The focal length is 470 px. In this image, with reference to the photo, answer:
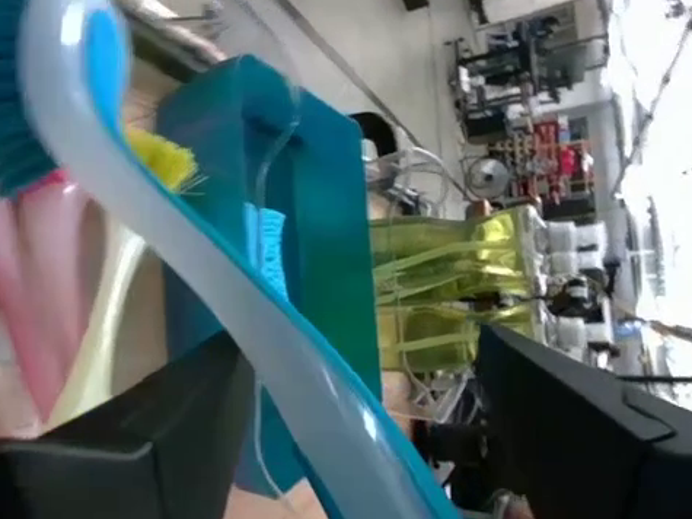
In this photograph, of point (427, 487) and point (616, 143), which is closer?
point (427, 487)

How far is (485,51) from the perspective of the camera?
17.583 feet

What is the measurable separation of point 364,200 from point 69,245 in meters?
0.282

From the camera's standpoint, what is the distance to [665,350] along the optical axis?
362.4cm

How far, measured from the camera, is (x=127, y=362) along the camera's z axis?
25.1cm

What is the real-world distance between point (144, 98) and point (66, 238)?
0.143m

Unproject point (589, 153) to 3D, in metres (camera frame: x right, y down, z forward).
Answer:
(2.244, -0.975, 4.407)

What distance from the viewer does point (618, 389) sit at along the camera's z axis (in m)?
0.074

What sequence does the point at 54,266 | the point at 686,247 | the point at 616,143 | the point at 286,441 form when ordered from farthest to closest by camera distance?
1. the point at 616,143
2. the point at 686,247
3. the point at 286,441
4. the point at 54,266

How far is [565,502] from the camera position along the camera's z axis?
74mm

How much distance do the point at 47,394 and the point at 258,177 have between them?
0.822 ft

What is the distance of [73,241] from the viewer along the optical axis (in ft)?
0.544

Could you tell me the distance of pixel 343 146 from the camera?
16.78 inches

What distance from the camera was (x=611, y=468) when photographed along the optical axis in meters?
0.064

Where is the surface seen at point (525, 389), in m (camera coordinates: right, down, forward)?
(0.032, 0.023, 0.085)

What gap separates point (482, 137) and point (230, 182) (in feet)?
17.482

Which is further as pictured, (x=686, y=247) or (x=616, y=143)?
(x=616, y=143)

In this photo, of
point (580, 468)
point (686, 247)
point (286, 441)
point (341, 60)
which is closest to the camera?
point (580, 468)

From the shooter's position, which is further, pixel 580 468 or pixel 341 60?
pixel 341 60

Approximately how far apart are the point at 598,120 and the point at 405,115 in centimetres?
199.6

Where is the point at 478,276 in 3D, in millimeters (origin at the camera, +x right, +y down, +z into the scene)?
(117, 15, 422)

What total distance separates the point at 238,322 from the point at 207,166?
0.199 m

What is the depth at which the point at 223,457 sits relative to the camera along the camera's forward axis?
0.081 m
